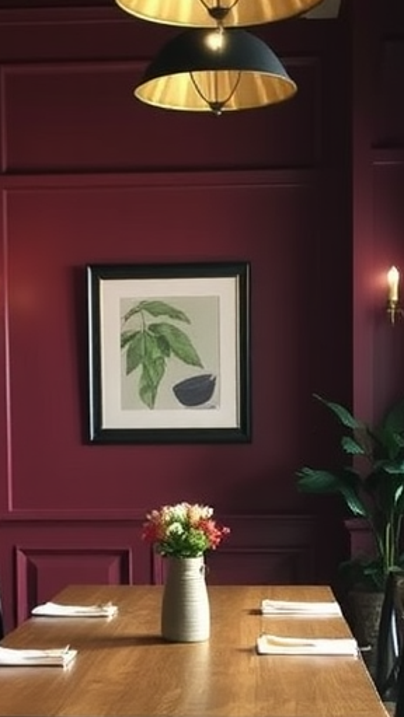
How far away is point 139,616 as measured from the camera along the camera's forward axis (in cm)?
367

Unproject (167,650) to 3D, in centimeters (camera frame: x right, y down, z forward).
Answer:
(-9, 78, 311)

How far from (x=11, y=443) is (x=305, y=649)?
2606mm

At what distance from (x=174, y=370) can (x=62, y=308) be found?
0.59m

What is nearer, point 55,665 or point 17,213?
point 55,665

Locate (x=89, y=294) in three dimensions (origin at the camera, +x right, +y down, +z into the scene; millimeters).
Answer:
(-512, -286, 5392)

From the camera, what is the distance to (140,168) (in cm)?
546

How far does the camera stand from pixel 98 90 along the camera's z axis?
216 inches

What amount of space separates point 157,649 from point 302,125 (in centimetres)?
303

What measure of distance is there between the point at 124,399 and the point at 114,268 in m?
0.60

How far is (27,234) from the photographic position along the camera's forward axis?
544 centimetres

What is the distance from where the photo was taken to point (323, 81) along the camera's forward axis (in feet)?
18.0

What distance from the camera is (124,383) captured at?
5.39 m

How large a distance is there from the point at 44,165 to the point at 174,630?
2825mm

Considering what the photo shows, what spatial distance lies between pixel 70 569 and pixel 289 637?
222 centimetres

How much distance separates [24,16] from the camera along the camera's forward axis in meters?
5.48

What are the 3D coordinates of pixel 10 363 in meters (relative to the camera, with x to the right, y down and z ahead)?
(-0.88, 0.02, 5.42)

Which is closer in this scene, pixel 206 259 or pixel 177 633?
pixel 177 633

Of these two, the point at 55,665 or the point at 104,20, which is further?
the point at 104,20

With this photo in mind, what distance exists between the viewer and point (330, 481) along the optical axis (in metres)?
4.89

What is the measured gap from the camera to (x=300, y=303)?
543 centimetres
